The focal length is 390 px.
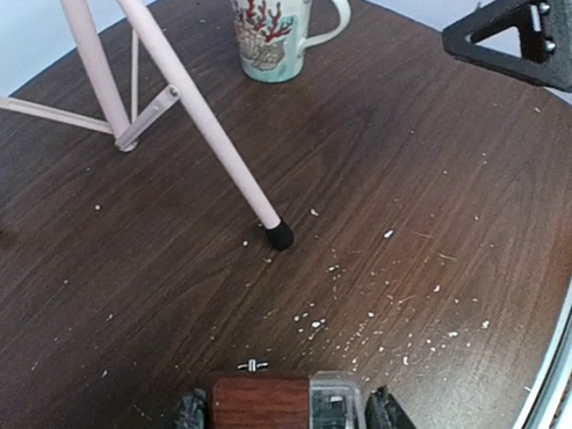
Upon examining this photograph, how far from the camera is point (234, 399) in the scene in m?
0.09

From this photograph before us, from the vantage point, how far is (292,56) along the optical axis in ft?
1.36

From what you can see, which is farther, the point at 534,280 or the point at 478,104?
the point at 478,104

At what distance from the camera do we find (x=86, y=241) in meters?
0.33

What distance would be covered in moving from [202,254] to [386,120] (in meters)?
0.24

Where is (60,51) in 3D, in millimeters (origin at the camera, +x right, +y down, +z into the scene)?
(-338, -245, 485)

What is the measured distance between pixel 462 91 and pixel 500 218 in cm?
19.0

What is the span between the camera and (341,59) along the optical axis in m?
0.47

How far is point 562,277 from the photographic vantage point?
1.018 feet

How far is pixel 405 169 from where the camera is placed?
0.38m

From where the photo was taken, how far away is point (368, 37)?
0.50m

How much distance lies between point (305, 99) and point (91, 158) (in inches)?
9.66

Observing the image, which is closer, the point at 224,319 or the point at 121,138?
the point at 224,319

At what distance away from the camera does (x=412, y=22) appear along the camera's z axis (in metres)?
0.53

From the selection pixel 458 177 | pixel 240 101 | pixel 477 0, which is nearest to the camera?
pixel 458 177

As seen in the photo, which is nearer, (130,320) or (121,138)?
(130,320)

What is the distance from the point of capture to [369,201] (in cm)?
35.4

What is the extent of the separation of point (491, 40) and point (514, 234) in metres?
0.34

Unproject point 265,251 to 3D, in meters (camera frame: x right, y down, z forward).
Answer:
(-0.018, 0.031, 0.326)

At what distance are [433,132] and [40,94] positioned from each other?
0.51 meters

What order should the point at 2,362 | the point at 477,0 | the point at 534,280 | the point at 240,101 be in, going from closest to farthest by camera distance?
the point at 2,362
the point at 534,280
the point at 240,101
the point at 477,0

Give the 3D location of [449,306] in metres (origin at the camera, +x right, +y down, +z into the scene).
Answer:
(0.136, 0.076, 0.299)

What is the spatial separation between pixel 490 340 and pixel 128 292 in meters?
0.30
